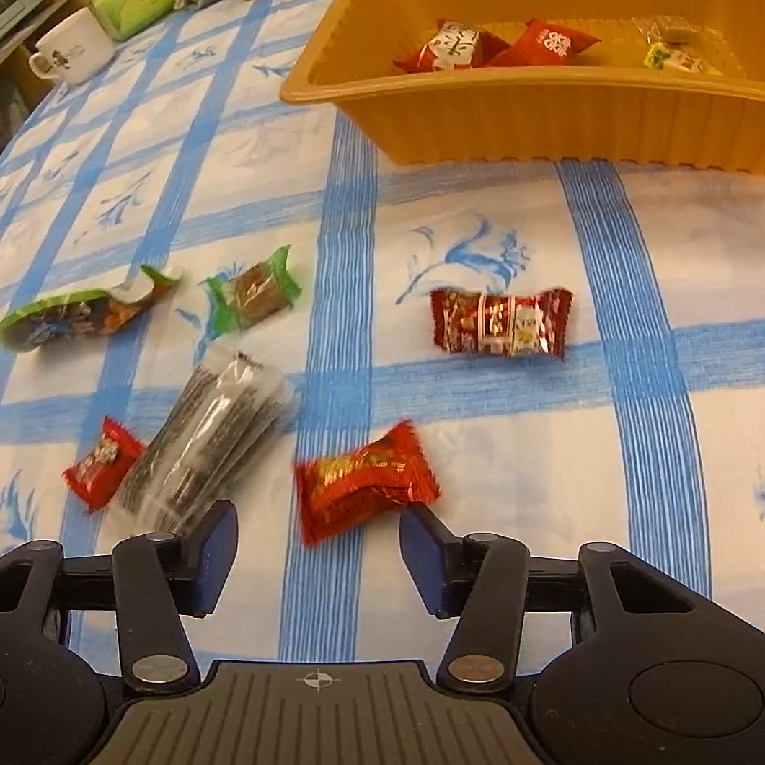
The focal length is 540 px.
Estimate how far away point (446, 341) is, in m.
0.19
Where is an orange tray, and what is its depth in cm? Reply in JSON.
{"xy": [570, 124], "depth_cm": 19.6}
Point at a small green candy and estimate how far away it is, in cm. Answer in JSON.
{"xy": [254, 296], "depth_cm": 23.7}
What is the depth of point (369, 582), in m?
0.17
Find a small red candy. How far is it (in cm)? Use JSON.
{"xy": [102, 470], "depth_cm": 21.6}
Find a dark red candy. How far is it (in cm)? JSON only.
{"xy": [500, 321], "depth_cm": 18.2}
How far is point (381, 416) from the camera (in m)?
0.20
